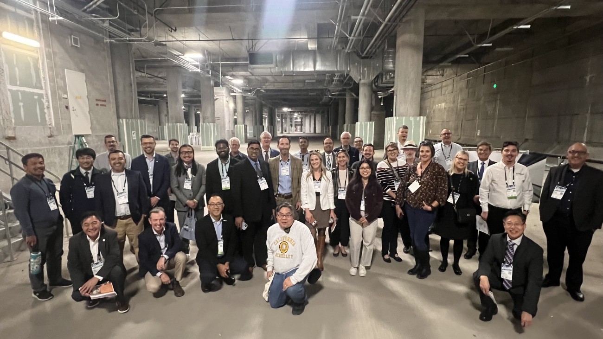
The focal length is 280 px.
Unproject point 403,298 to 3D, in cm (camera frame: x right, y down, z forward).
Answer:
(96, 122, 263)

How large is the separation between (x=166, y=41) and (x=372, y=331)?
9292mm

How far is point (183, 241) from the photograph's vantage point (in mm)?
3559

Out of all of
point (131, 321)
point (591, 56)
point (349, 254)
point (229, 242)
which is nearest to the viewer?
point (131, 321)

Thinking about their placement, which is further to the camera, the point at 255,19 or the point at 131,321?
the point at 255,19

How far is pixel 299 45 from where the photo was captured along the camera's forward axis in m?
10.5

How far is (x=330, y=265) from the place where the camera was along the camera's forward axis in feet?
10.8

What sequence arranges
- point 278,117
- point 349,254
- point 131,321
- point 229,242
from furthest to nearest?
point 278,117 → point 349,254 → point 229,242 → point 131,321

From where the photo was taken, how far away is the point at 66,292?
8.91ft

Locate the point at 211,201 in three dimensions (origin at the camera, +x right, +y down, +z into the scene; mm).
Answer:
(-878, 316, 2705)

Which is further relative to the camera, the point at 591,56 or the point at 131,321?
the point at 591,56

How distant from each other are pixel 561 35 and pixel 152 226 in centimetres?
1062

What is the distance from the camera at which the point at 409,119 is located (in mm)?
6453

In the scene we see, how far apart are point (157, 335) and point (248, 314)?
27.9 inches

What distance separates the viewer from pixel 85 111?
23.6 ft

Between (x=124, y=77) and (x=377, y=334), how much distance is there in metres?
9.77

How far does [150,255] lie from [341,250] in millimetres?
2179

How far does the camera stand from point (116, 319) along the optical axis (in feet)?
7.69

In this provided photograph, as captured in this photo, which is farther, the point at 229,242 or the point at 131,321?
the point at 229,242

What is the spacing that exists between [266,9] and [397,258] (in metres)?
6.77

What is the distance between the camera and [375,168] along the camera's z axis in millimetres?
3221

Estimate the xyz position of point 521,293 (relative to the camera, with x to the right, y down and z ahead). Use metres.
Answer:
(1.75, 0.99, 2.22)

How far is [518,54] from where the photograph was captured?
9047mm
